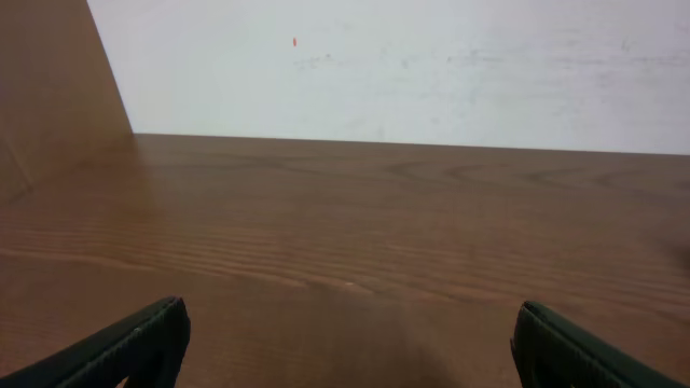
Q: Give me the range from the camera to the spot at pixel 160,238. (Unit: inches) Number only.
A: 15.8
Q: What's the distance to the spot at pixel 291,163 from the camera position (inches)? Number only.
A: 22.0
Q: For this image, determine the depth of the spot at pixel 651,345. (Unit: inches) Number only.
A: 10.5
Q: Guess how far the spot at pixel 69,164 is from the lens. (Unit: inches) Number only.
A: 22.5
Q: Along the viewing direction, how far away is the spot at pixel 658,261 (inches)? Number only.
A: 13.5
